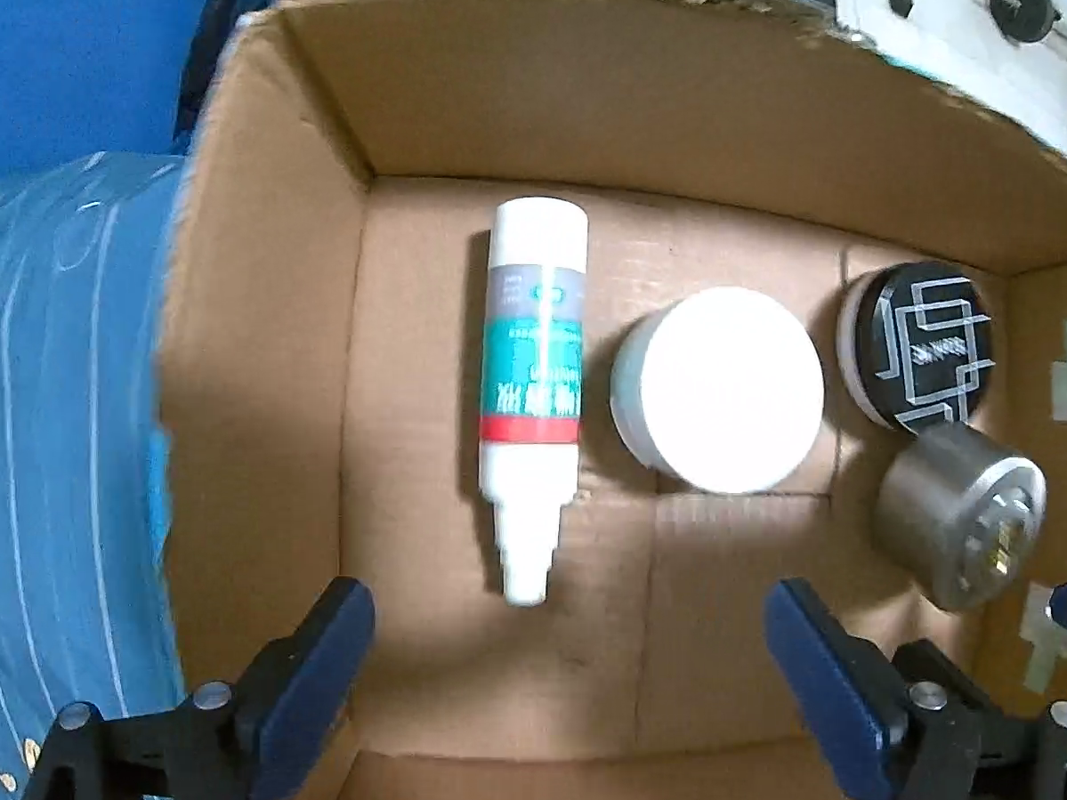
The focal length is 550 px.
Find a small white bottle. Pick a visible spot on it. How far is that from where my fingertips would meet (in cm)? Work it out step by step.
Where the fingertips would meet: at (564, 570), depth ≈ 13.1 cm
Small white bottle: at (529, 408), depth ≈ 15.0 cm
Ahead = object depth − fingertip depth = 15.0 − 13.1 = 1.9 cm
Right of the fingertips ≈ -1.0 cm
Down from the fingertips ≈ -4.0 cm
Straight-line distance = √(ahead² + right² + down²) = √(1.9² + (-1.0)² + (-4.0)²) = 4.5 cm
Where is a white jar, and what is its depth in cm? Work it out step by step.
Position in the image: (718, 380)
Opposite edges: (717, 287), (717, 492)
Apparent size = 492 − 287 = 205 px
Real size ≈ 5.7 cm
Distance from the camera = focal length × real size / apparent size = 550 × 5.7 / 205 = 15.3 cm
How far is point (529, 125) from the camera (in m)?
0.143
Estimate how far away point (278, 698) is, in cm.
6.6
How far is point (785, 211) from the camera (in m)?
0.183
